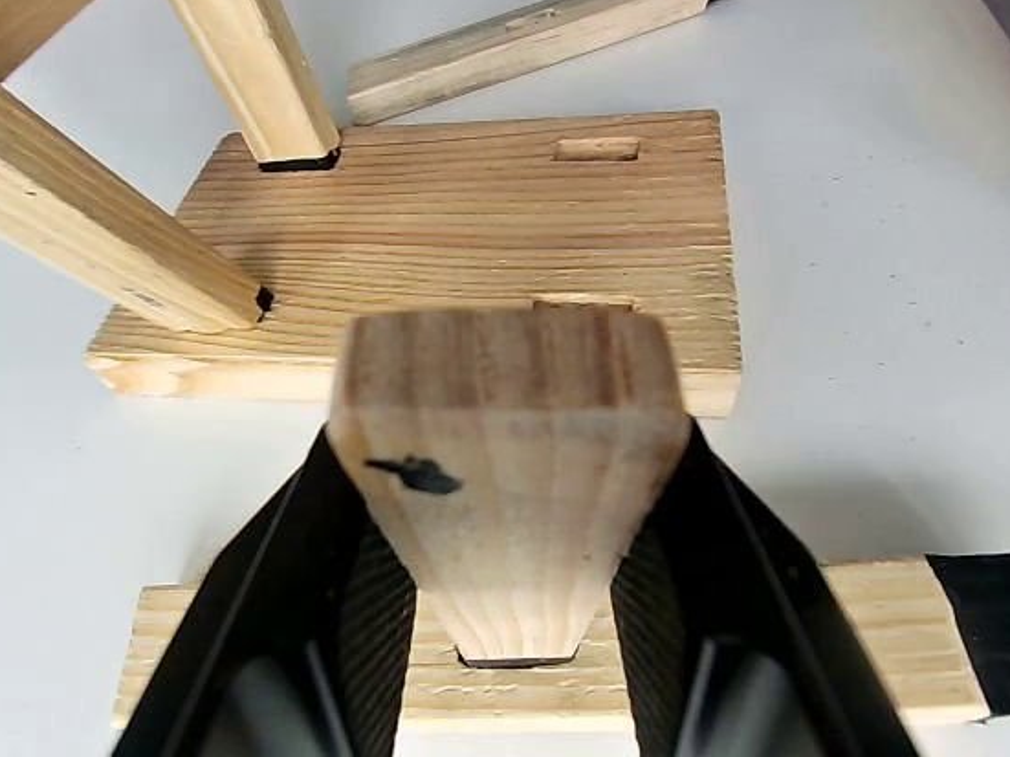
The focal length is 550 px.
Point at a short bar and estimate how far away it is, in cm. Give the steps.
Position in the image: (510, 462)
Opposite edges: (356, 486), (669, 479)
Apparent span = sqrt((669 - 356)**2 + (486 - 479)**2) = 313 px
Real span ~ 3.4 cm
Distance = focal length * real span / apparent span = 550 * 3.4 / 313 = 6.0 cm
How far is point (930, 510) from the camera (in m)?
0.158
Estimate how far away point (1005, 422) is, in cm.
16.8
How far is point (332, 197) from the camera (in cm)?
23.7
